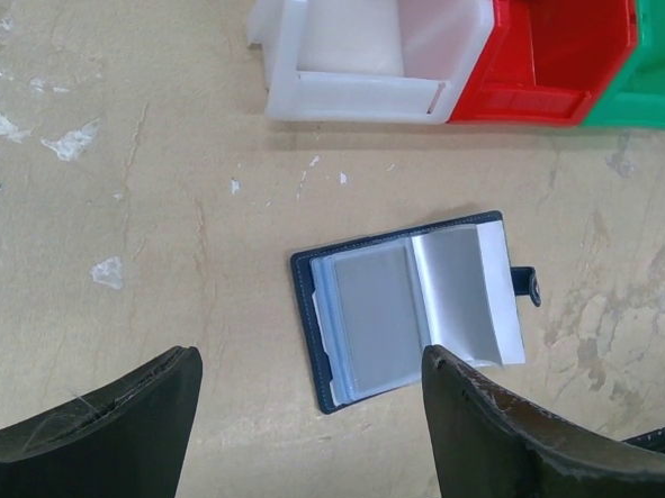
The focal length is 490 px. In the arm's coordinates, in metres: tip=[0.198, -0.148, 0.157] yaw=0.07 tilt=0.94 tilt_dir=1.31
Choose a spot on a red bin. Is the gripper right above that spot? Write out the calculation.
Red bin: pixel (560, 44)
Where the gripper would land: (217, 326)
Error right in the picture ≈ 0.242 m
Error up in the picture ≈ 0.204 m
Picture right, in the arm's axes = (cos(yaw), sin(yaw)) = (cos(0.07), sin(0.07)) = (0.998, 0.070)
Picture up, in the arm's axes = (-sin(yaw), cos(yaw)) = (-0.070, 0.998)
Move = error right × picture right + error up × picture up = 0.242 × (0.998, 0.070) + 0.204 × (-0.070, 0.998) = (0.227, 0.221) m
New position = tip + move = (0.198, -0.148) + (0.227, 0.221) = (0.425, 0.073) m
Distance to move = √(0.227² + 0.221²) = 0.317 m
Lined up (within 0.02 m)? 0.317 ≥ 0.02, so no
